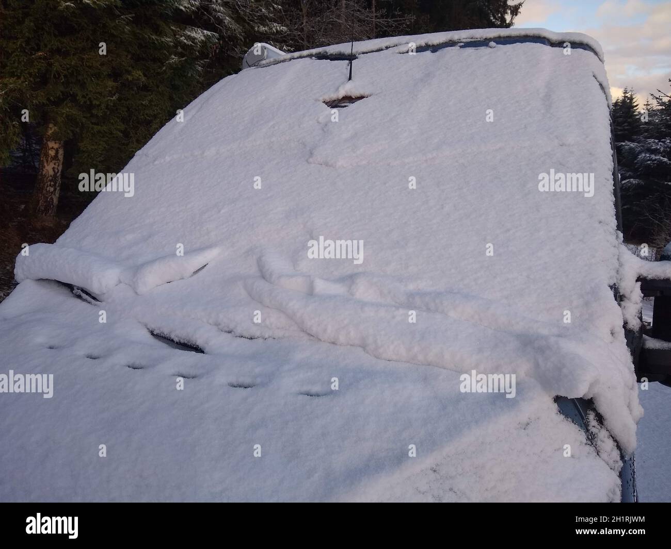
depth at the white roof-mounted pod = 3.92 m
